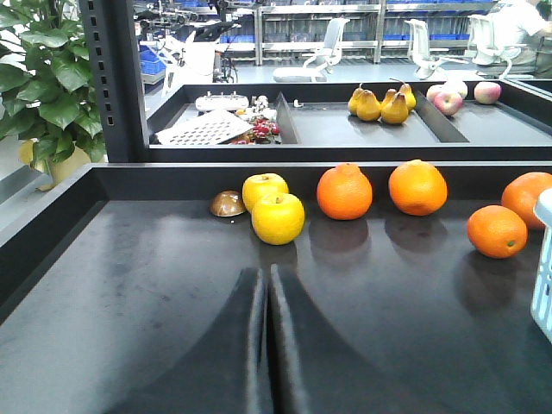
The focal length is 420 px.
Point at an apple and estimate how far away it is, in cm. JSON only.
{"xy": [486, 90], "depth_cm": 143.1}
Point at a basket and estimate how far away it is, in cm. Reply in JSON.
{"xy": [541, 305], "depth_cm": 46.9}
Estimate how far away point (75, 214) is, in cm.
72.3
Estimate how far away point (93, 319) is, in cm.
51.4
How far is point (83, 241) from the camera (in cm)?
68.0
